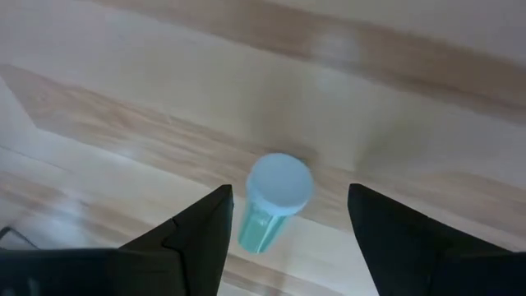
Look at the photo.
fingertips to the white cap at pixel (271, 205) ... 12 millimeters.
